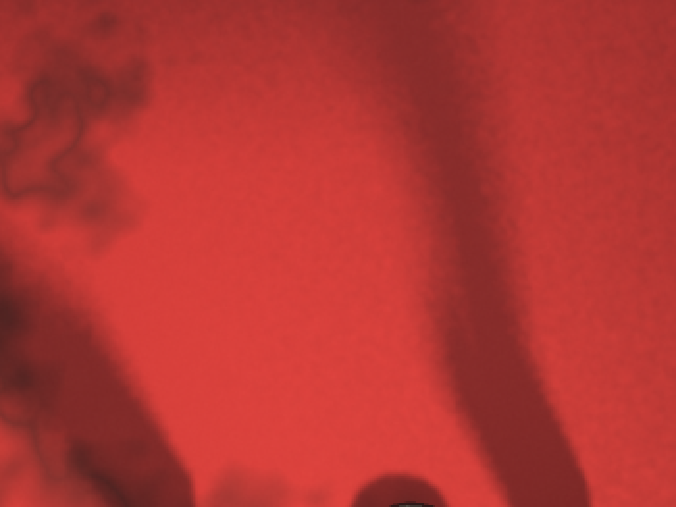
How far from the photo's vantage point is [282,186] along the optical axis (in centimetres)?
16.7

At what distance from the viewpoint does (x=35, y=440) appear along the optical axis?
167 millimetres

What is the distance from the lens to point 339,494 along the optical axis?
0.518ft

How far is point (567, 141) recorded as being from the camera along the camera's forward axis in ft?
0.53

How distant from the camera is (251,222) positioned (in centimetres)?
16.7

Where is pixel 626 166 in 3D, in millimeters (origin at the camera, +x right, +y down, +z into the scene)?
(57, -17, 159)

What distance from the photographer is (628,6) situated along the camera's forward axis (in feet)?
0.54

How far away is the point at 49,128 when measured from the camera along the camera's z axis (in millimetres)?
175

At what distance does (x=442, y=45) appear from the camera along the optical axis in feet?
0.55

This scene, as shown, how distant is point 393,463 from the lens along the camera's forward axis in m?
0.16
